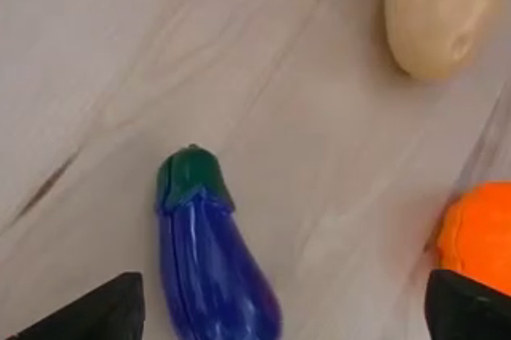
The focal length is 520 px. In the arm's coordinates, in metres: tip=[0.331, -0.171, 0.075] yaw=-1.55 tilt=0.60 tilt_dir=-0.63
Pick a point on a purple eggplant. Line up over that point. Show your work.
Purple eggplant: at (213, 272)
Where the gripper would land: (205, 287)
Error right in the image ≈ 0.003 m
Error up in the image ≈ 0.005 m
Image right, in the arm's axes = (cos(yaw), sin(yaw)) = (cos(-1.55), sin(-1.55)) = (0.021, -1.000)
Image up, in the arm's axes = (-sin(yaw), cos(yaw)) = (1.000, 0.021)
Move = error right × image right + error up × image up = 0.003 × (0.021, -1.000) + 0.005 × (1.000, 0.021) = (0.005, -0.003) m
Target = tip + move = (0.331, -0.171) + (0.005, -0.003) = (0.336, -0.174) m
Distance to move = √(0.005² + (-0.003)²) = 0.006 m
Lined up before moving (within 0.02 m)? 0.006 < 0.02, so yes
